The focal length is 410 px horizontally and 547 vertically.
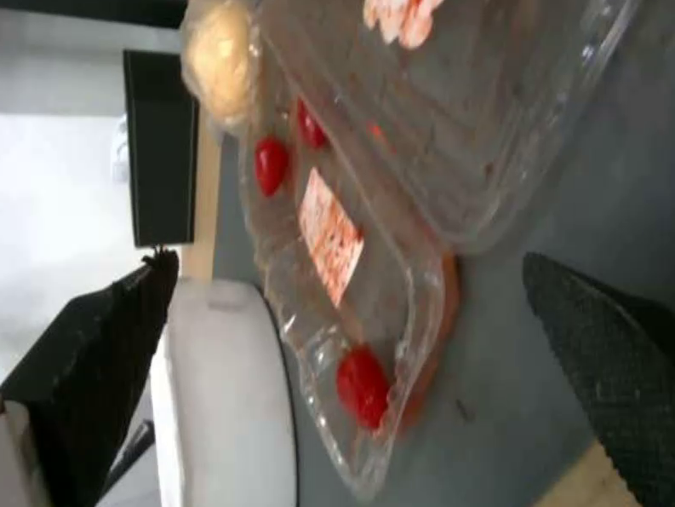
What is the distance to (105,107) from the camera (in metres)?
0.69

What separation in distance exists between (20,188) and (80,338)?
0.73m

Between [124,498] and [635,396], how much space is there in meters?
1.39

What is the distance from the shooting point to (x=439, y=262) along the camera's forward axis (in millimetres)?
160

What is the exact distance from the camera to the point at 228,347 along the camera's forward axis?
293 mm

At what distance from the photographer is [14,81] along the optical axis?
2.146 ft

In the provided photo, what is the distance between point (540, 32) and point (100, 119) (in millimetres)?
706

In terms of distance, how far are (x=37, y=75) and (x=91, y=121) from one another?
140mm

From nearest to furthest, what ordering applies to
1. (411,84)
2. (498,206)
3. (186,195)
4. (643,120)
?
(643,120) < (498,206) < (411,84) < (186,195)

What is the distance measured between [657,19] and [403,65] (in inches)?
3.62

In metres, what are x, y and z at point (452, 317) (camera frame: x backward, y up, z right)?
(-0.161, -0.019, 0.044)

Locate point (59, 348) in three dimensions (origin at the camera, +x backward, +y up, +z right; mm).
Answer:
(-78, -14, -55)

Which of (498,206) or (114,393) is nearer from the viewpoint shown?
(114,393)

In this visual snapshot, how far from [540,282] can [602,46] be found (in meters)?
0.05

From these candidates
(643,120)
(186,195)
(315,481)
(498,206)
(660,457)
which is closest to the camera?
(660,457)

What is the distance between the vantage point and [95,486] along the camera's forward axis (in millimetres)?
78

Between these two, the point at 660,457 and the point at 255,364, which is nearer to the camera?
the point at 660,457

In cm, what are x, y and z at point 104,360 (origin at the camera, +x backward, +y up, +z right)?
(-8.5, -1.7, -5.0)

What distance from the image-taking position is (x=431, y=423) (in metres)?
0.18

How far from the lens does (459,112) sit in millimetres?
153

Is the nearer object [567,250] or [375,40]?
[567,250]

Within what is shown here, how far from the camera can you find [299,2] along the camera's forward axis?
248 millimetres

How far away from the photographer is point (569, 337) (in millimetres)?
103
